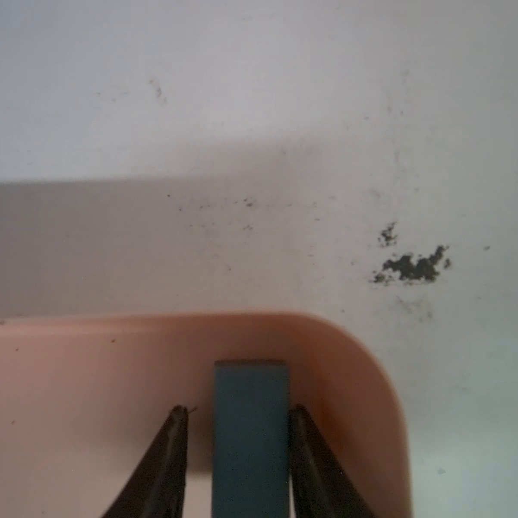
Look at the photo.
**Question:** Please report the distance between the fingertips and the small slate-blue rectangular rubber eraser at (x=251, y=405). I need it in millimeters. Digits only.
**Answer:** 8

